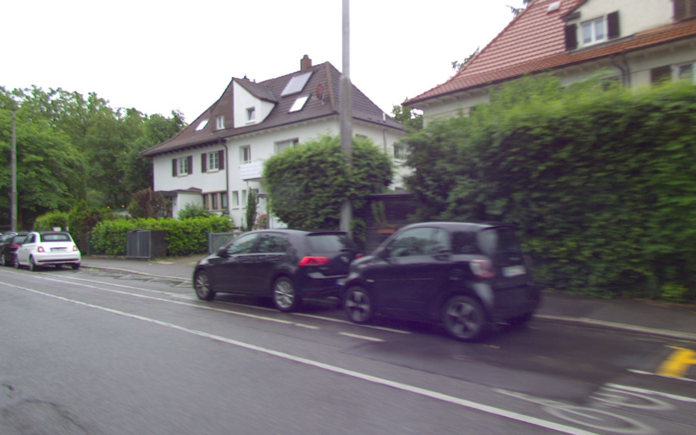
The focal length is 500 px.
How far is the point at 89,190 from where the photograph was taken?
182 feet

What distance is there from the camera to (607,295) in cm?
840

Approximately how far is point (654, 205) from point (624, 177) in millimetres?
654

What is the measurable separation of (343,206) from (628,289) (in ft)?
22.1

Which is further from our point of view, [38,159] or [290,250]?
[38,159]

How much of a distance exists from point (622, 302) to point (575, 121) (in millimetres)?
3096

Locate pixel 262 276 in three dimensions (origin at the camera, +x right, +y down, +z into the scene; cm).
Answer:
(-154, 104, 919)

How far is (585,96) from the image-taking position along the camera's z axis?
8698 mm

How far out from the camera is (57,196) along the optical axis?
46008mm

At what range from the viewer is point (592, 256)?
28.1 feet

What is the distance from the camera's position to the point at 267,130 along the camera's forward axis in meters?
30.3

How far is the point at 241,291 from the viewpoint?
9.48 meters

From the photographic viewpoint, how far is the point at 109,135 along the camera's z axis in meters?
58.7

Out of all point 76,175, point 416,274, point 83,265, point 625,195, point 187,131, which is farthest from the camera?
point 76,175

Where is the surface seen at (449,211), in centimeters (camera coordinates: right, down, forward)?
(222, -12, 1083)

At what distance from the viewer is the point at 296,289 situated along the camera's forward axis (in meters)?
8.54

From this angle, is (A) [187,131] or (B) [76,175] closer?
(A) [187,131]

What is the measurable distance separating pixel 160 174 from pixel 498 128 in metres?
34.3

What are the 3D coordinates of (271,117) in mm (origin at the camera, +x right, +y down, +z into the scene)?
(-4940, -6343, 32880)

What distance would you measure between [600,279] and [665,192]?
1.77 meters

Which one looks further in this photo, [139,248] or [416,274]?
[139,248]

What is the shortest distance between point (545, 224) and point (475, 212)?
1.47 m

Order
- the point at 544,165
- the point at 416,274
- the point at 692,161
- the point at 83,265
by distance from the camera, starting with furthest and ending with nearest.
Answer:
1. the point at 83,265
2. the point at 544,165
3. the point at 692,161
4. the point at 416,274
